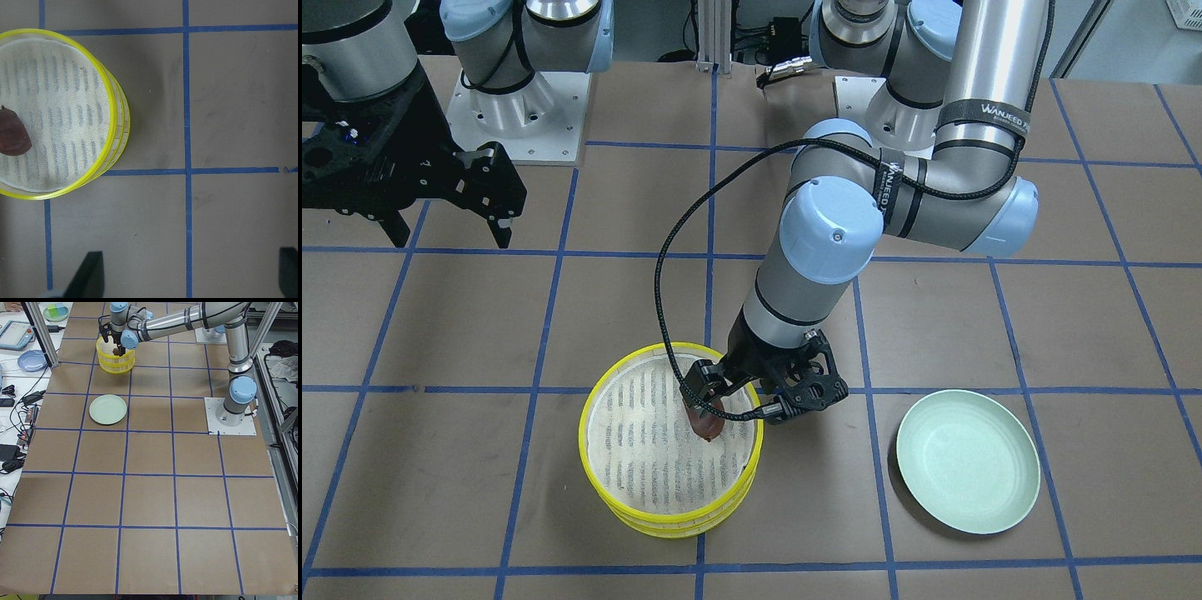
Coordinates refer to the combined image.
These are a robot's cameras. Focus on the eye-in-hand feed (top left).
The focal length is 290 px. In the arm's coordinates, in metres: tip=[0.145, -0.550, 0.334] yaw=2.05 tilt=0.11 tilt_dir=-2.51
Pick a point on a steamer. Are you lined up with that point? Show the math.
Steamer: at (114, 93)
Spot straight below the gripper: (178, 185)
Offset right in the image ≈ -0.083 m
Offset up in the image ≈ 0.133 m
Image right, in the arm's axes = (cos(yaw), sin(yaw)) = (cos(2.05), sin(2.05)) = (-0.461, 0.887)
Image up, in the arm's axes = (-sin(yaw), cos(yaw)) = (-0.887, -0.461)
Move = offset right * image right + offset up * image up = -0.083 * (-0.461, 0.887) + 0.133 * (-0.887, -0.461) = (-0.080, -0.135) m
Goal = tip + move = (0.145, -0.550) + (-0.080, -0.135) = (0.065, -0.685) m
Length of the move = sqrt((-0.080)^2 + (-0.135)^2) = 0.157 m
Lined up (within 0.02 m)? 0.157 >= 0.02, so no
